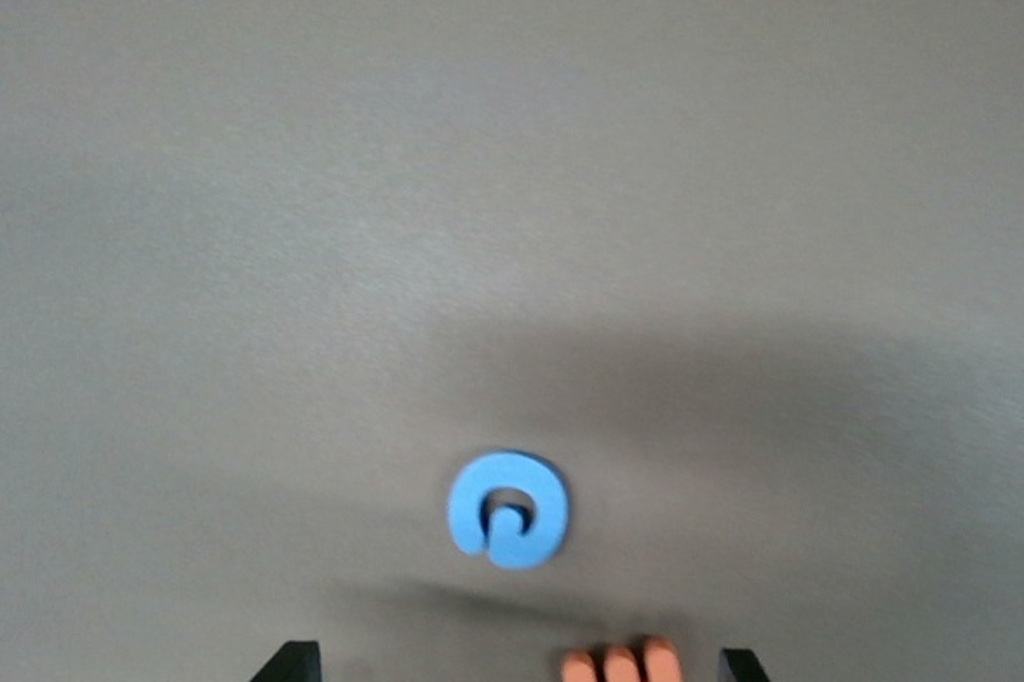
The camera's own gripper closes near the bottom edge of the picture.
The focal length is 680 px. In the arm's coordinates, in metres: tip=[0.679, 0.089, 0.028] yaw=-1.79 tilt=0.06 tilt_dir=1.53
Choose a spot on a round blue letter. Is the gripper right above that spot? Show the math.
Round blue letter: at (509, 508)
Where the gripper would land: (533, 630)
Gap right in the image ≈ -0.004 m
Gap up in the image ≈ 0.038 m
Image right, in the arm's axes = (cos(yaw), sin(yaw)) = (cos(-1.79), sin(-1.79)) = (-0.217, -0.976)
Image up, in the arm's axes = (-sin(yaw), cos(yaw)) = (0.976, -0.217)
Move = gap right × image right + gap up × image up = -0.004 × (-0.217, -0.976) + 0.038 × (0.976, -0.217) = (0.038, -0.004) m
New position = tip + move = (0.679, 0.089) + (0.038, -0.004) = (0.717, 0.085) m
Length of the move = √(0.038² + (-0.004)²) = 0.038 m
Lined up (within 0.02 m)? 0.038 ≥ 0.02, so no
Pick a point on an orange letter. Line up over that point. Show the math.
Orange letter: at (624, 681)
Where the gripper would land: (533, 630)
Gap right in the image ≈ 0.026 m
Gap up in the image ≈ -0.011 m
Image right, in the arm's axes = (cos(yaw), sin(yaw)) = (cos(-1.79), sin(-1.79)) = (-0.217, -0.976)
Image up, in the arm's axes = (-sin(yaw), cos(yaw)) = (0.976, -0.217)
Move = gap right × image right + gap up × image up = 0.026 × (-0.217, -0.976) + (-0.011) × (0.976, -0.217) = (-0.016, -0.023) m
New position = tip + move = (0.679, 0.089) + (-0.016, -0.023) = (0.663, 0.066) m
Length of the move = √((-0.016)² + (-0.023)²) = 0.028 m
Already lined up (within 0.02 m)? 0.028 ≥ 0.02, so no
